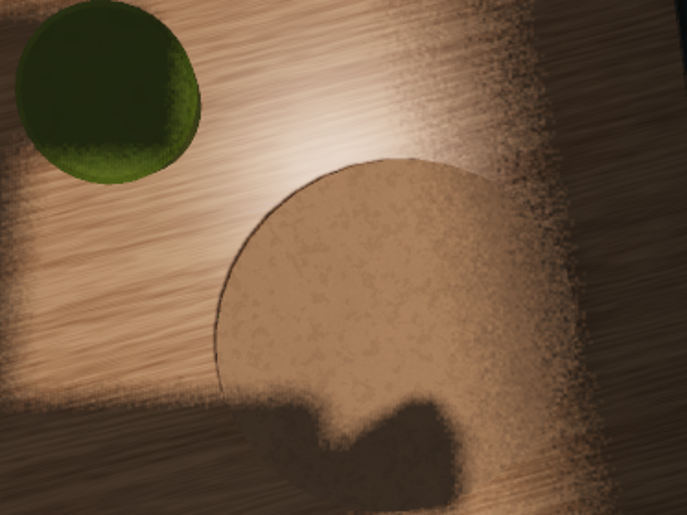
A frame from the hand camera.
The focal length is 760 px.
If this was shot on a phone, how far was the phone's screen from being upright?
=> 77°.
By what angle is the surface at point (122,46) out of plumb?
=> 90°.
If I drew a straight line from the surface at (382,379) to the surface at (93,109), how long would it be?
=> 10.2 cm.
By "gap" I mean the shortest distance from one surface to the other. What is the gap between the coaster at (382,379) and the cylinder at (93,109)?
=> 2.6 cm.
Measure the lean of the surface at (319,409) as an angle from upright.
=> 90°.
